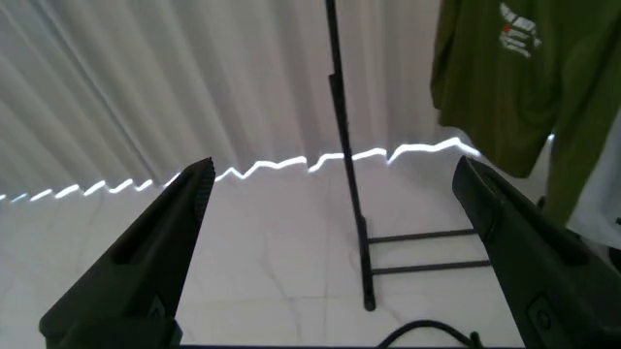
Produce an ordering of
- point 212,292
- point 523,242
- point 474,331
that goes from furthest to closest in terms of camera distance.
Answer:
point 212,292 > point 474,331 > point 523,242

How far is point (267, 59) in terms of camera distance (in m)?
1.399

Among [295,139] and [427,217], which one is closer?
[427,217]

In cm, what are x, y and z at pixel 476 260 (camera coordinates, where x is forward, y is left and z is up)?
(110.4, -59.8, -29.6)

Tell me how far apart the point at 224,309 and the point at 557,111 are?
3.771 ft

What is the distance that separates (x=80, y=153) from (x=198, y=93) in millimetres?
848

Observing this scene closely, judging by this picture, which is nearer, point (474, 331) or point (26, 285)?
point (474, 331)

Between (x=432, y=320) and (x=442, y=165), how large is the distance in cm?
76.9

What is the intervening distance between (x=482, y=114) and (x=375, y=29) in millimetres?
670

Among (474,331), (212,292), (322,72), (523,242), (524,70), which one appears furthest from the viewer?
(322,72)

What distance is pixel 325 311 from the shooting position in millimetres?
1070

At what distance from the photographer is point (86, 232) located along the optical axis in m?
1.644

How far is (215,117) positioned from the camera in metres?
1.597

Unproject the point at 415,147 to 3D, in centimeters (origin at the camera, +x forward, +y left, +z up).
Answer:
(162.8, -56.0, 15.0)

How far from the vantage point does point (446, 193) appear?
1.357 meters

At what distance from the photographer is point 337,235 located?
1316 millimetres

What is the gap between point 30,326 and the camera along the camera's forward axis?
4.101 ft

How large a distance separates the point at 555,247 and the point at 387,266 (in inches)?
42.30

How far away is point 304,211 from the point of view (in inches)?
57.28

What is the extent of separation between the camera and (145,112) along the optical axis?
156.5cm

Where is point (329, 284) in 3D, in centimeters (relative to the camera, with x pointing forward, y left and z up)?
(114.9, -7.9, -39.5)

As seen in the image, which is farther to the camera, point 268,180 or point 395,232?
point 268,180

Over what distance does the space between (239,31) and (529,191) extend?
1.399 metres
